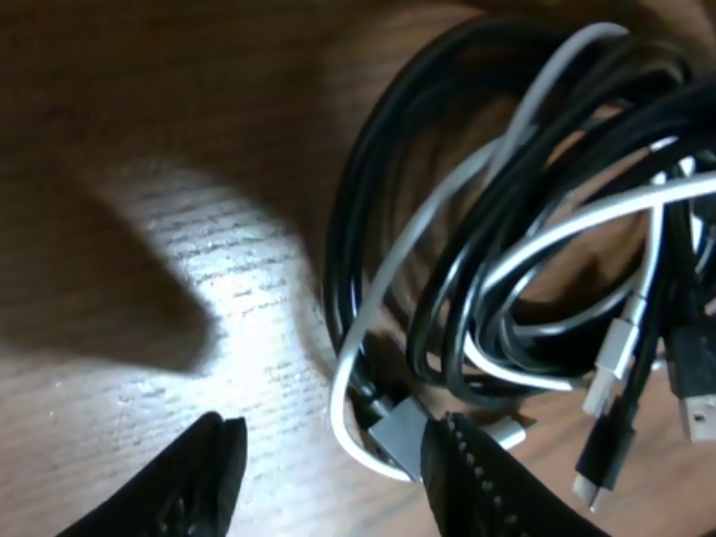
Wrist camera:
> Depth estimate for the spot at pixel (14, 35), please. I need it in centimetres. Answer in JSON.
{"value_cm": 6.4}
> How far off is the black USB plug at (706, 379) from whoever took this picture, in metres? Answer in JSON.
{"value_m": 0.134}
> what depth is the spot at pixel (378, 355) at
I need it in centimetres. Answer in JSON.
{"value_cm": 12.3}
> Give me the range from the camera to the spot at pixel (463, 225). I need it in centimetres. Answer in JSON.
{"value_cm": 9.3}
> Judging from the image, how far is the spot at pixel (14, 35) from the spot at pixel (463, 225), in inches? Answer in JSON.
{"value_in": 3.0}
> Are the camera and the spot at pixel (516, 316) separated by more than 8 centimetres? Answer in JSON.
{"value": true}
